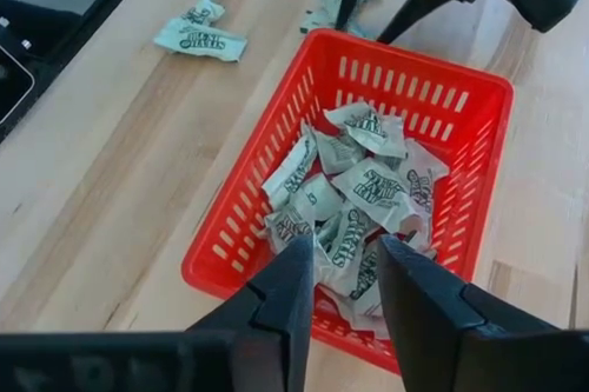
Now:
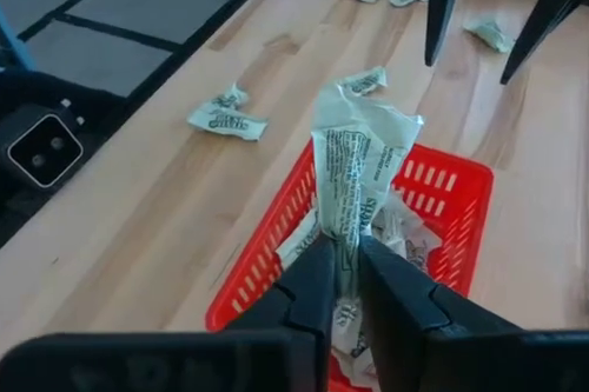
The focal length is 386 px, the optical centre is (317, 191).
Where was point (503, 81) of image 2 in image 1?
moved
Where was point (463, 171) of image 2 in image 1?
[476, 87]
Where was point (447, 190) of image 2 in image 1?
[456, 110]
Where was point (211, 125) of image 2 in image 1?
[183, 45]
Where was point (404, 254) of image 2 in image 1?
[407, 186]
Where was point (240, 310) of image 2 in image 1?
[224, 256]
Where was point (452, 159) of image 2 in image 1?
[464, 72]
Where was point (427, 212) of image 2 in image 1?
[432, 137]
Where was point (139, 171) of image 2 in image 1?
[104, 102]
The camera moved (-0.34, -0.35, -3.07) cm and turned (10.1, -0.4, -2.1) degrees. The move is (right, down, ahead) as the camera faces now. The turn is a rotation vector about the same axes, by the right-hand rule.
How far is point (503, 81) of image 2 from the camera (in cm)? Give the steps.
Same point in image 1: it moved, so can't triangulate
Depth by eye ≈ 20.4 cm
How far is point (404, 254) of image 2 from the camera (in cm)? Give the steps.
Same point in image 1: (407, 186)
Lens distortion: small
Corrected for the turn = (407, 186) rotated by (-10.1, 0.4, 2.1) degrees = (410, 258)
Disparity in x = 410 - 404 = 6 px, too small to triangulate
Depth by eye ≈ 24.0 cm
